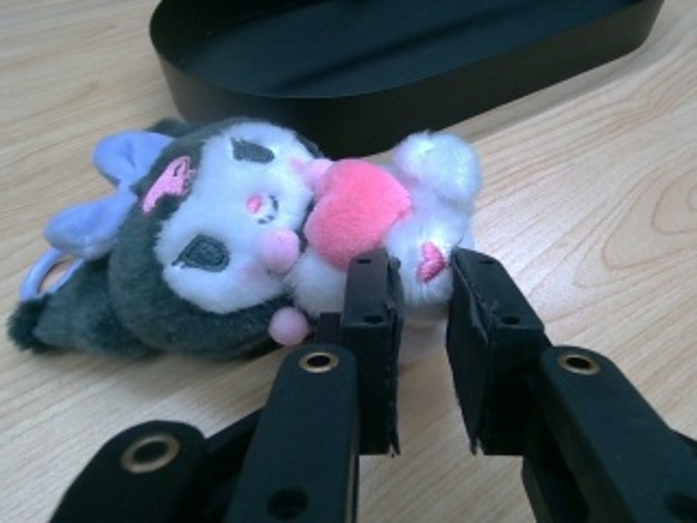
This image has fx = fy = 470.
lens-to-plush toy @ (240,247) distance - 0.099 metres.
Distance (the black oval tray @ (273,103), the plush toy @ (240,247)) - 0.101 metres.
depth order the spot at pixel (647,484) vs the spot at pixel (674,212) - farther - The spot at pixel (674,212).
